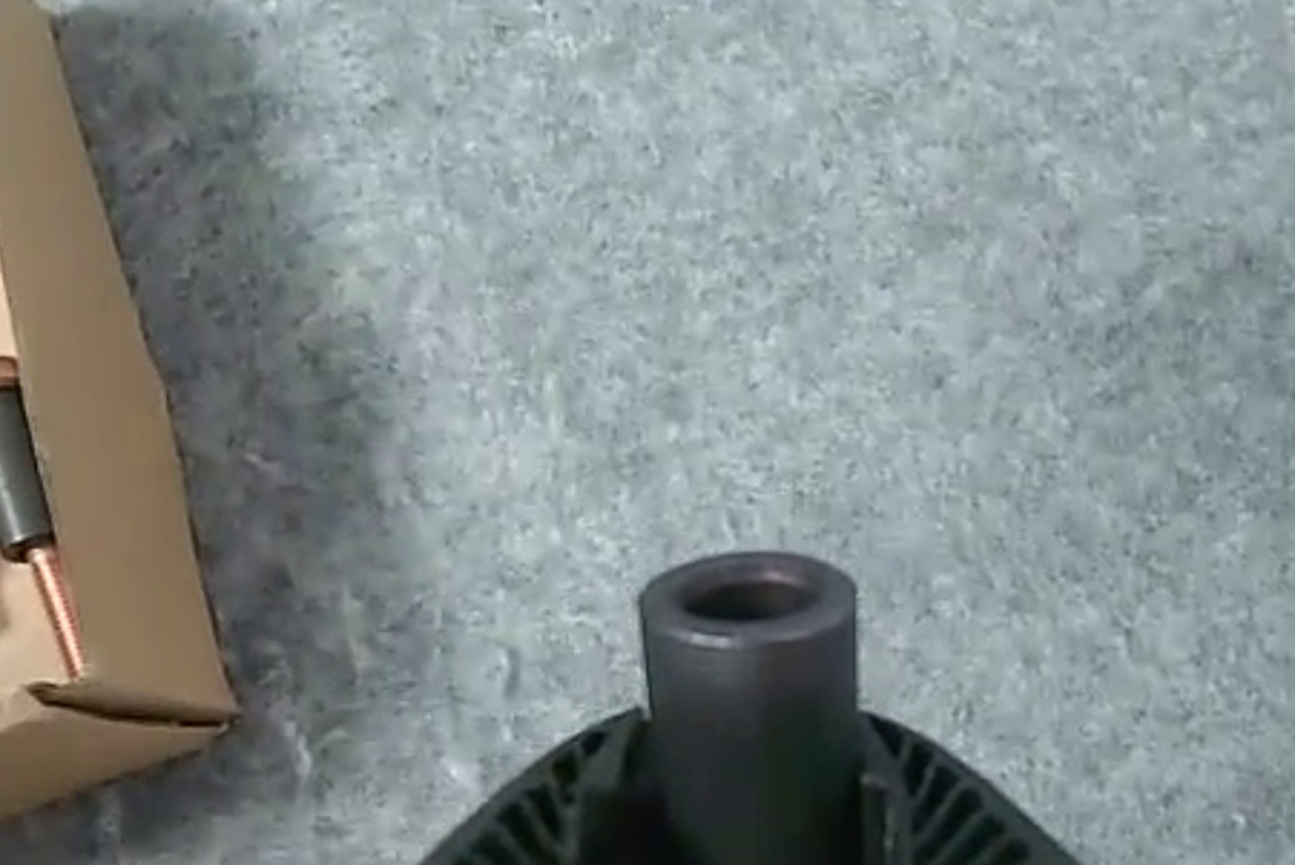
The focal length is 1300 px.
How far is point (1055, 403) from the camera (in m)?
0.281
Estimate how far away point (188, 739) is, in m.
0.265
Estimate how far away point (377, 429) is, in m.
0.288
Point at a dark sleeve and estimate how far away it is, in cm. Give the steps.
Position in the image: (747, 714)
Edge pixels: (655, 773), (859, 763)
Apparent size = sqrt((859 - 655)^2 + (773 - 763)^2) = 204 px
Real size: about 2.0 cm
Distance from the camera = focal length * real size / apparent size = 1300 * 2.0 / 204 = 12.7 cm
